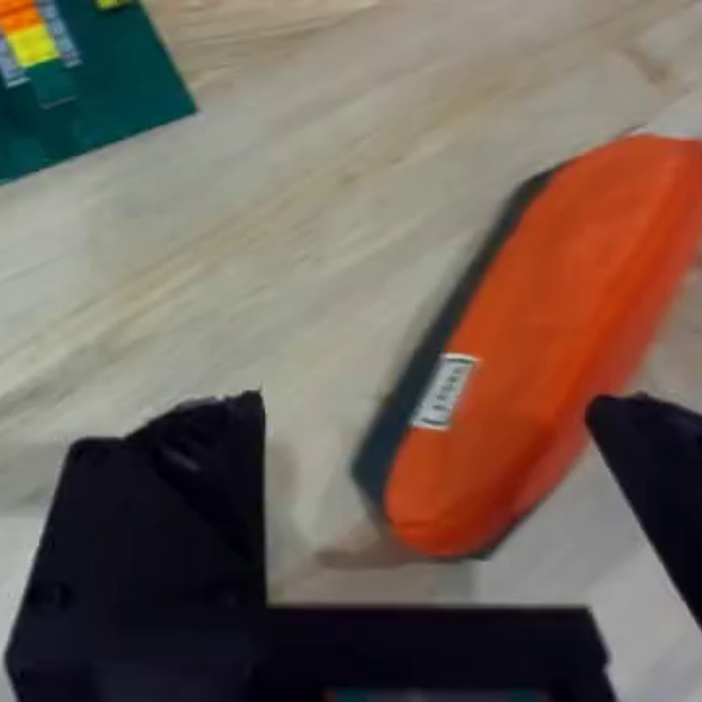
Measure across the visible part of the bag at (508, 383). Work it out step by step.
Physical span ≈ 22.8 cm
Endpoints: (405, 544), (668, 136)
Span in pixels = √((668 - 405)² + (544 - 136)²) = 485 px
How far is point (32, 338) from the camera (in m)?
0.329
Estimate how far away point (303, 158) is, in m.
0.375
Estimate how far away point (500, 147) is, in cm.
39.7
